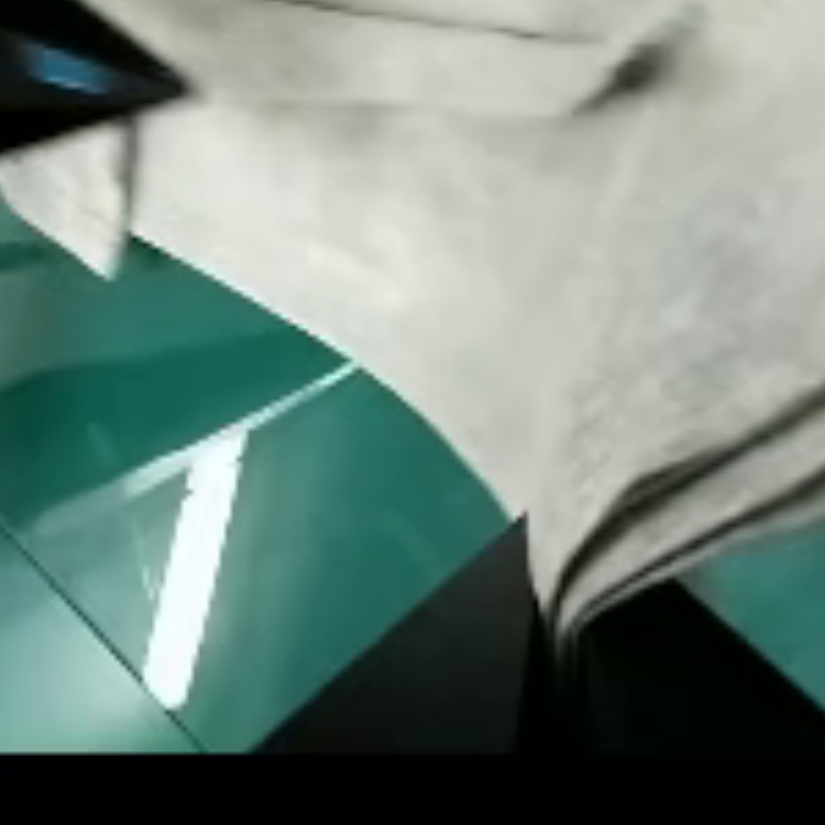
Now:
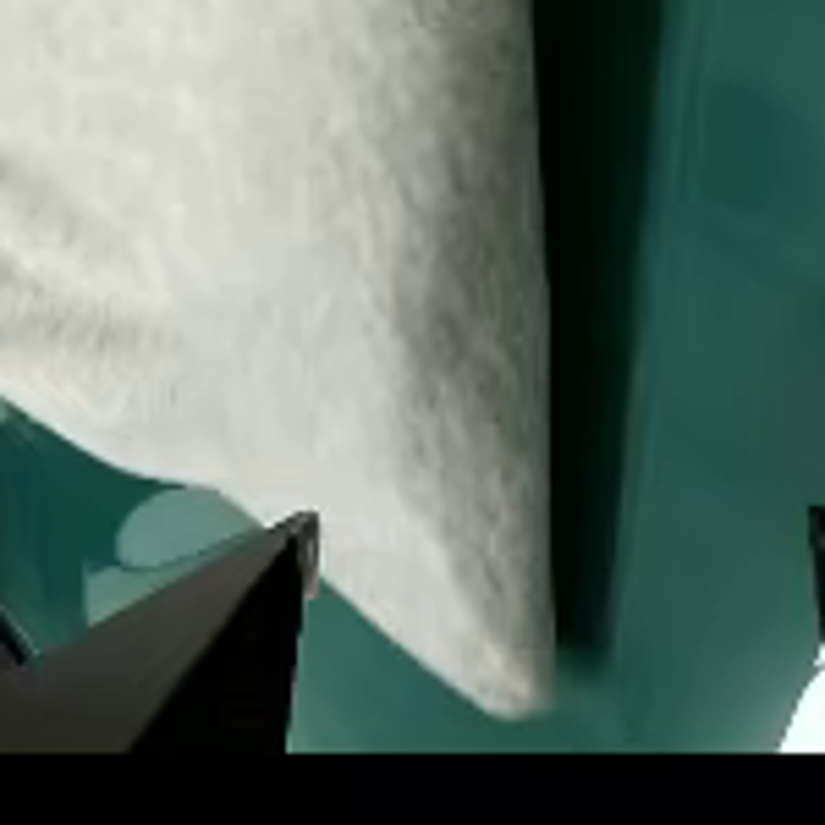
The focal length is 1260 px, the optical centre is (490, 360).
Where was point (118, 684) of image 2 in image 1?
on the gripper
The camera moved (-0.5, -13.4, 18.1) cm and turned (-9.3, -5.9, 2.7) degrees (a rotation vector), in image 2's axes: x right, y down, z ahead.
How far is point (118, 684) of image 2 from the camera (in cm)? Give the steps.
Same point in image 1: it moves with the camera, so can't triangulate
Depth: about 11.4 cm
